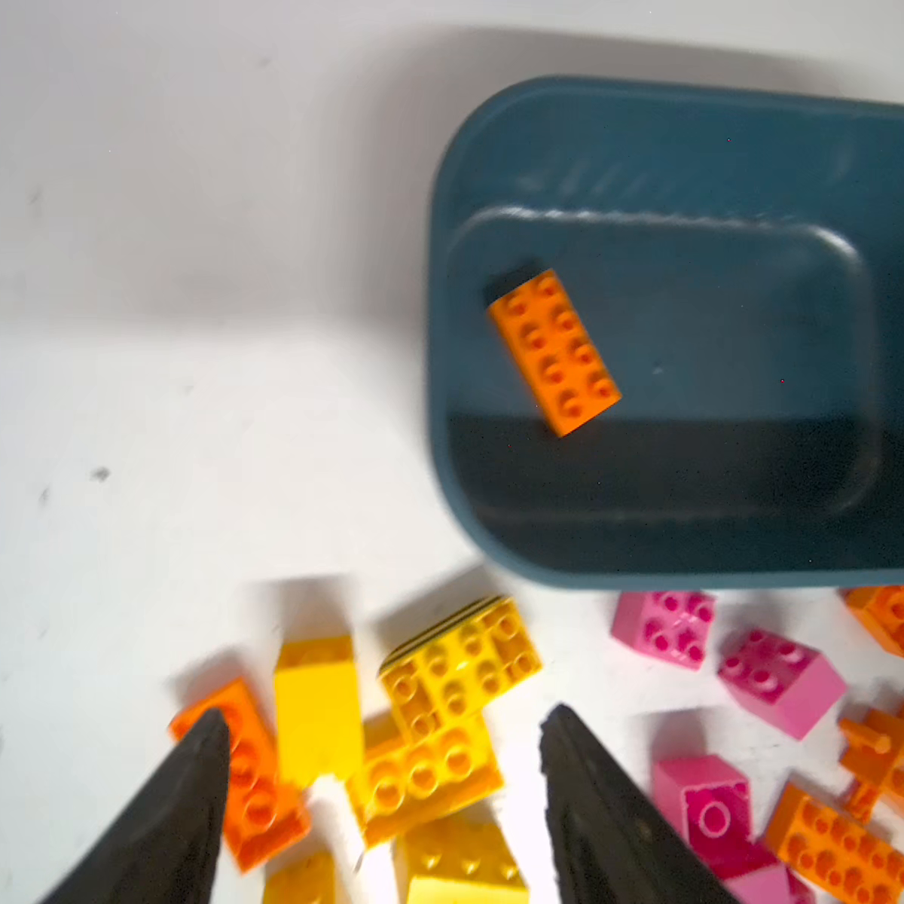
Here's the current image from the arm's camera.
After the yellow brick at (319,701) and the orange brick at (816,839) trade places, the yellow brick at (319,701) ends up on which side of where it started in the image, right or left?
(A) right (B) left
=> A
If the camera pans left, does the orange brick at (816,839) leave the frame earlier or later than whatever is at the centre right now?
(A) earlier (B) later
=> A
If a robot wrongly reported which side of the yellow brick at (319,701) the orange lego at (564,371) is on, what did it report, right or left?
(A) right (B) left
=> B
